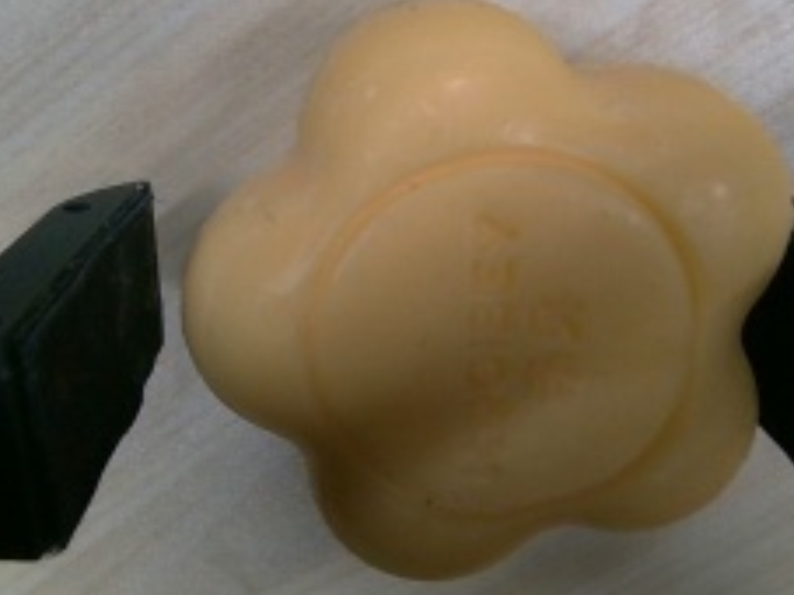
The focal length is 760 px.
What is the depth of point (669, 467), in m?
0.076
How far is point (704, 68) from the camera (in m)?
0.102
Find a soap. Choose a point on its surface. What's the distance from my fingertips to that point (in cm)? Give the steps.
Where the fingertips would meet: at (449, 281), depth ~ 11.4 cm
Soap: at (473, 285), depth ~ 6.8 cm
Ahead = object depth - fingertip depth = 6.8 - 11.4 = -4.6 cm
Right of the fingertips ~ -0.2 cm
Down from the fingertips ~ -0.3 cm
Straight-line distance = sqrt(ahead**2 + right**2 + down**2) = sqrt((-4.6)**2 + (-0.2)**2 + (-0.3)**2) = 4.6 cm
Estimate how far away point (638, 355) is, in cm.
7.0
